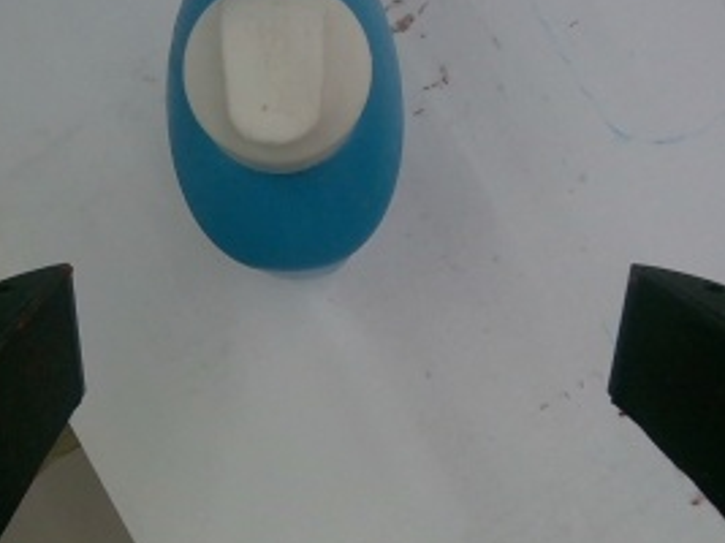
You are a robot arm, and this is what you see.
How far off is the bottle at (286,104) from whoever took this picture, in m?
0.091
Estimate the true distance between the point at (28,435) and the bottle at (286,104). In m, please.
0.060
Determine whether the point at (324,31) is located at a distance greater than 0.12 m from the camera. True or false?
false
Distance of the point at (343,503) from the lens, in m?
0.290
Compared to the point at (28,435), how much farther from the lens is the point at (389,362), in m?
0.218
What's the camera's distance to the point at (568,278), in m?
0.300
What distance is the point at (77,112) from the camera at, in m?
0.279
